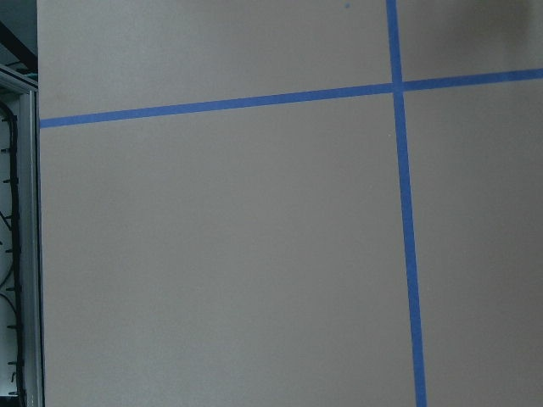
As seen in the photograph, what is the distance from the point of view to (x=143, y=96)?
442mm

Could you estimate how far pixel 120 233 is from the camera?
1.438 ft

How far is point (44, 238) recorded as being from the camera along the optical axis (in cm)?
45.1

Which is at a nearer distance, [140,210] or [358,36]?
[358,36]

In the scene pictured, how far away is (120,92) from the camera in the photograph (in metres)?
0.446

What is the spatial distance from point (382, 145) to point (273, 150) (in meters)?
0.112

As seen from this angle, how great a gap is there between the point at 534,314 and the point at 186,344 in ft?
1.143

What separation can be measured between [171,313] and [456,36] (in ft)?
1.350

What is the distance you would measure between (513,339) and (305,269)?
0.688ft

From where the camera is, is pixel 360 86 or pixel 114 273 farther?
pixel 114 273

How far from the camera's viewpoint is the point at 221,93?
1.406ft

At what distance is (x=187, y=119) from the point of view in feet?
1.421

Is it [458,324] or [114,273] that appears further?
[114,273]

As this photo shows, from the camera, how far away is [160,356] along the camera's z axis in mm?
425

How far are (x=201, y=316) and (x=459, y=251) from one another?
272 mm

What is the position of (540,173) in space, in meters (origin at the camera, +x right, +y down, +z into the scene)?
(0.260, -0.031, 0.379)

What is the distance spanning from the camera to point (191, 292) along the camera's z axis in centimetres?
42.4

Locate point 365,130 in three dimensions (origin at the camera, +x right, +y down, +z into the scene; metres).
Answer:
(0.096, -0.077, 0.405)

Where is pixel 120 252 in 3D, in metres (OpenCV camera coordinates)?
(-0.168, 0.052, 0.437)

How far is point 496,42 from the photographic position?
39.0 centimetres

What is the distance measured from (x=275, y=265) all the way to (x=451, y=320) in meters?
0.181
